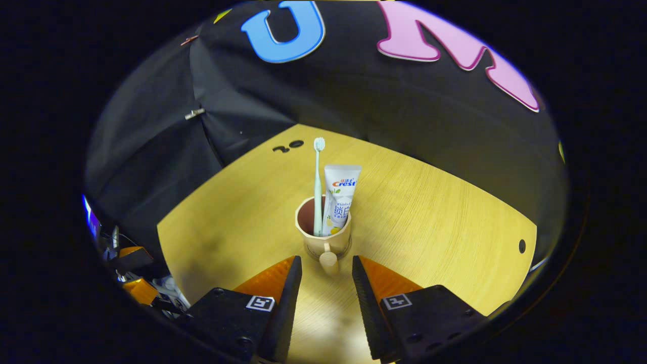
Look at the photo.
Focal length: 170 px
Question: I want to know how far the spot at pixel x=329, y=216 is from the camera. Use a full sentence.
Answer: The depth of the spot at pixel x=329, y=216 is 19.5 cm.

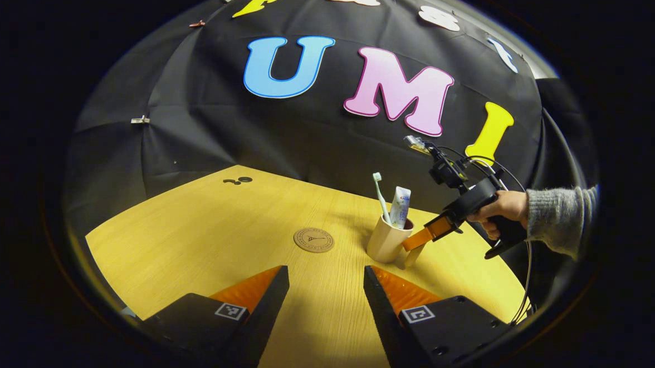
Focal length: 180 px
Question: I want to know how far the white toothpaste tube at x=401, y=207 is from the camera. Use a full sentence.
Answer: The depth of the white toothpaste tube at x=401, y=207 is 33.6 cm.

